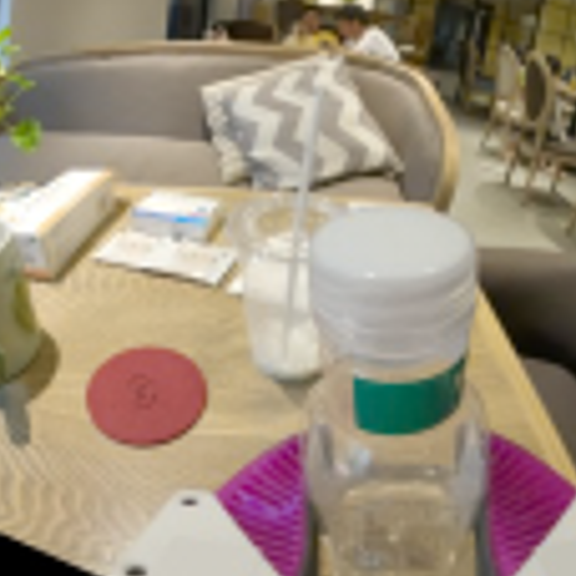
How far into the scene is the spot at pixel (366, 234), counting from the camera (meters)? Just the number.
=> 0.089
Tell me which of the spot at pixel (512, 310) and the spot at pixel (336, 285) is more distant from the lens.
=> spot at pixel (512, 310)
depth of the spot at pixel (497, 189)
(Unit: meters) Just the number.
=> 2.693
